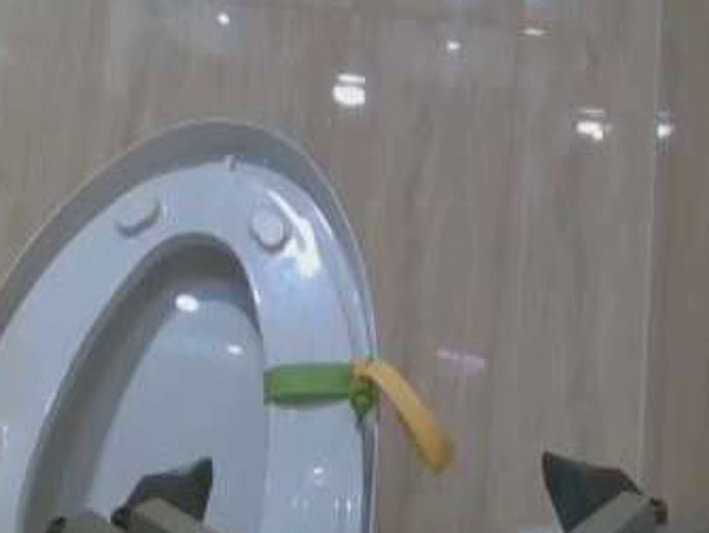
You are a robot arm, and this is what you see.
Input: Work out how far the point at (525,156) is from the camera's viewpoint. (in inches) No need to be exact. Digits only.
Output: 37
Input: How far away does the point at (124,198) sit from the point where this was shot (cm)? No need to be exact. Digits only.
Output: 65
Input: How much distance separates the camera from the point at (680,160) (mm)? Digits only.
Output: 822
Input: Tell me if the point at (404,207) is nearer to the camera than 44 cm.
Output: No.
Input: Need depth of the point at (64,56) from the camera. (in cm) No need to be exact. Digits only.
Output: 105
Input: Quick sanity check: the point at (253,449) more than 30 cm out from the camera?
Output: Yes.
